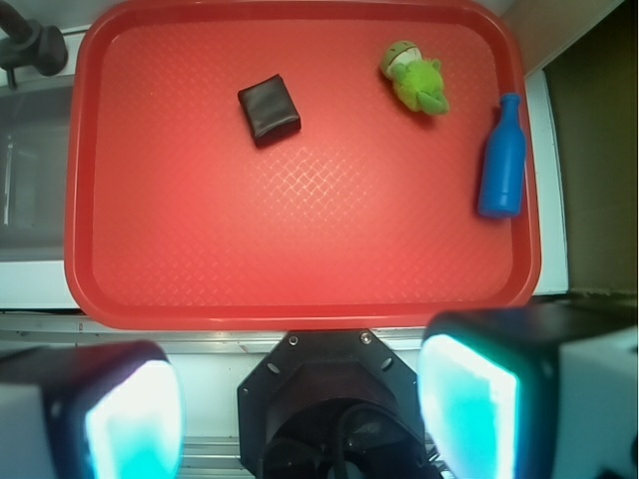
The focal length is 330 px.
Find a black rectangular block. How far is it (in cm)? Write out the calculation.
Pixel: (268, 109)
Opposite edges: (256, 84), (281, 138)
Size in the image = √((281 - 256)² + (138 - 84)²) = 60 px
Real size ≈ 5.4 cm
Depth = focal length × real size / size in the image = 330 × 5.4 / 60 = 29.7 cm
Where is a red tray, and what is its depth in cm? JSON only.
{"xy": [301, 310], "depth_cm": 29.9}
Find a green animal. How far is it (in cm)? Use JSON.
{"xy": [414, 76], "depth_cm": 29.3}
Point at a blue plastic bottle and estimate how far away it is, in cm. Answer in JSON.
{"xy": [501, 161], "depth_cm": 29.4}
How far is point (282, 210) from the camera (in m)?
0.313
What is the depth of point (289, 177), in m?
0.316
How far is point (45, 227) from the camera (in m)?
0.322
